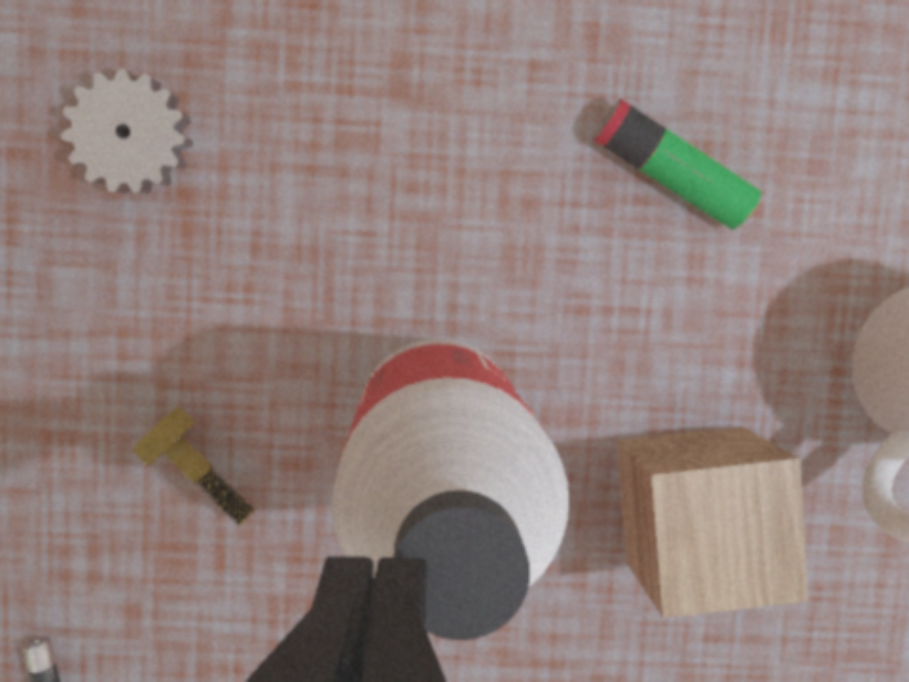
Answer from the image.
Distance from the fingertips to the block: 164 mm.
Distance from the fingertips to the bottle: 37 mm.
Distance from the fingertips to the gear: 217 mm.
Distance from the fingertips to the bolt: 170 mm.
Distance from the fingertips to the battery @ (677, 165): 209 mm.
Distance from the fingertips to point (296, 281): 181 mm.
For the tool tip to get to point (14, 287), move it 157 mm left, 26 mm up and 165 mm forward.
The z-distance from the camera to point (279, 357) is 343 mm.
